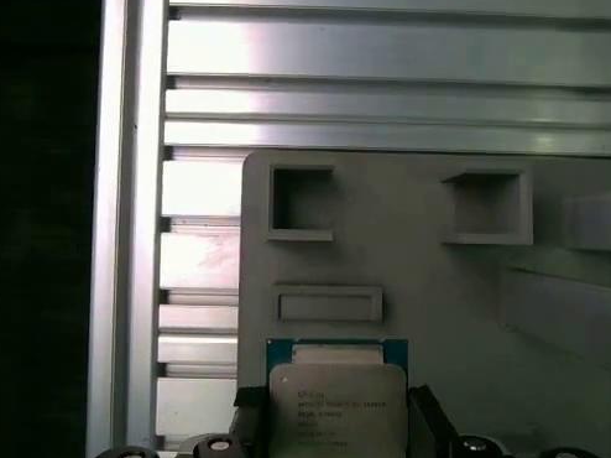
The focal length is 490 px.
**Question:** How far from the camera would you say the surface at (x=563, y=391) is?
A) 26.9 centimetres
B) 269.2 centimetres
C) 57.9 centimetres
D) 124.9 centimetres
**Answer:** A) 26.9 centimetres

**Question:** How far from the camera would you say the surface at (x=41, y=385) is?
A) 68.1 centimetres
B) 108.9 centimetres
**Answer:** B) 108.9 centimetres

**Question:** How far from the camera would you say the surface at (x=499, y=186) is?
A) 25.4 centimetres
B) 46.4 centimetres
C) 13.9 centimetres
**Answer:** A) 25.4 centimetres

**Question:** How far from the camera would you say the surface at (x=222, y=58) is?
A) 27.2 centimetres
B) 15.5 centimetres
C) 84.6 centimetres
D) 48.0 centimetres
**Answer:** A) 27.2 centimetres

**Question:** How far from the camera would you say the surface at (x=581, y=414) is?
A) 44.4 centimetres
B) 26.9 centimetres
C) 73.3 centimetres
**Answer:** B) 26.9 centimetres

**Question:** How far from the camera would you say the surface at (x=94, y=326) is?
A) 27.1 centimetres
B) 53.4 centimetres
C) 105.4 centimetres
**Answer:** A) 27.1 centimetres

**Question:** Find the distance between the surface at (x=521, y=343) and the camera.
A) 120.1 centimetres
B) 26.8 centimetres
C) 12.7 centimetres
D) 56.7 centimetres
**Answer:** B) 26.8 centimetres

**Question:** For the log: distance between the surface at (x=222, y=58) and the surface at (x=581, y=414)?
A) 2.9 centimetres
B) 27.9 centimetres
C) 6.2 centimetres
D) 13.1 centimetres
**Answer:** B) 27.9 centimetres

